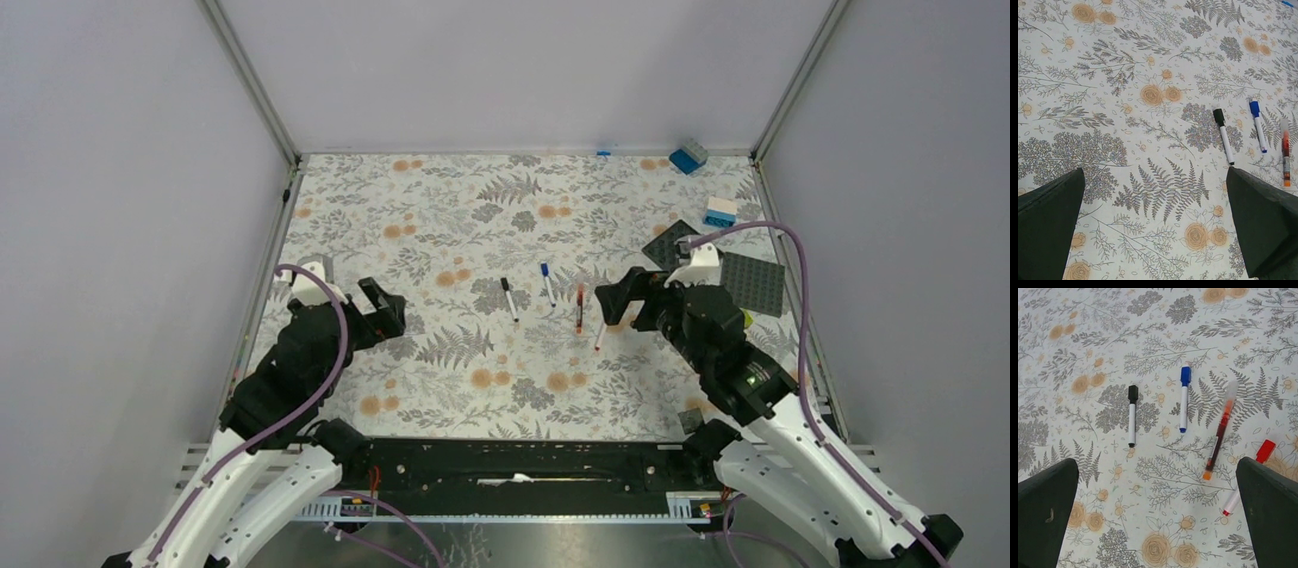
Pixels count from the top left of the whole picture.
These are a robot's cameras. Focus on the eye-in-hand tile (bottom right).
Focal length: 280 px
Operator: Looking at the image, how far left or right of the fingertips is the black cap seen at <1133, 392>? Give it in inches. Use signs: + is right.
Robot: -1.6
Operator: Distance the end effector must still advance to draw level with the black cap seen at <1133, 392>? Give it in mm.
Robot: 253
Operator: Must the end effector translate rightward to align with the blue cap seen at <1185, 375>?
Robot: Yep.
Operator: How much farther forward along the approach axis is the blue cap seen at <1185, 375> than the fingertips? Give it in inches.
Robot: 9.9
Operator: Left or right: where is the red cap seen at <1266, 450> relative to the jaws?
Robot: right
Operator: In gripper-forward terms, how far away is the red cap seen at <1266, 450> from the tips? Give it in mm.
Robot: 113
